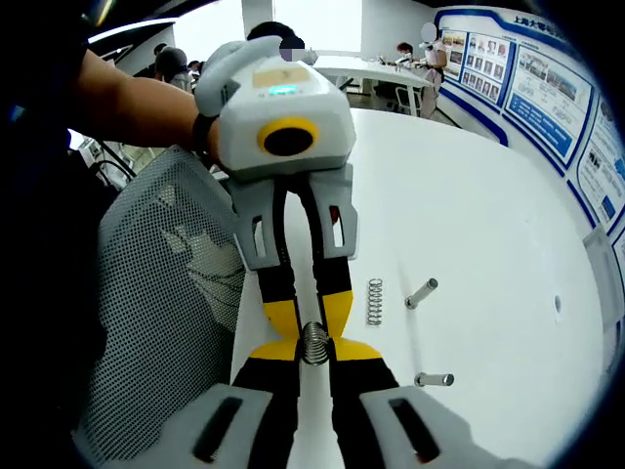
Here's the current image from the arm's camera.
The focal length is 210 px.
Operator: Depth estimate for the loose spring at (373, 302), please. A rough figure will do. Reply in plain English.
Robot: Depth: 22 cm.
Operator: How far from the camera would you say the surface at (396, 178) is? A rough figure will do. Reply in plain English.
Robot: I'd estimate 35 cm.
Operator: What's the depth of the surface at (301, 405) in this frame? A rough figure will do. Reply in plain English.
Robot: Its depth is about 16 cm.
